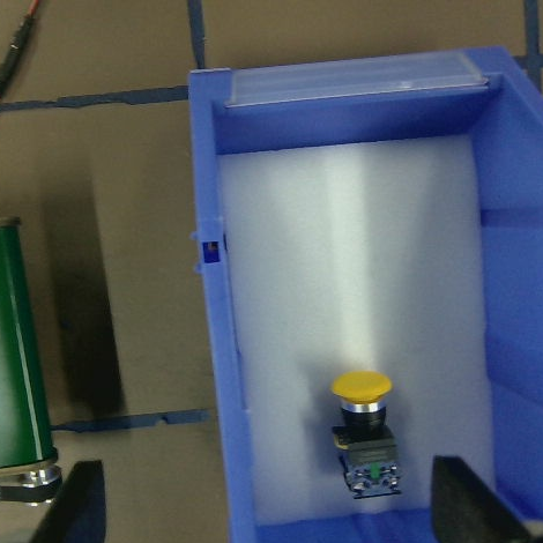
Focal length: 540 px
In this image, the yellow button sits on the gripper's right.
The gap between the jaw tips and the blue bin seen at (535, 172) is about 247 millimeters.
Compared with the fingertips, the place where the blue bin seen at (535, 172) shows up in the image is higher.
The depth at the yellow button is 356 millimeters.
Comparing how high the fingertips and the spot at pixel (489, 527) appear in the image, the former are higher.
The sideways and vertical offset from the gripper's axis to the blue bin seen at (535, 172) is 163 millimeters right and 100 millimeters up.
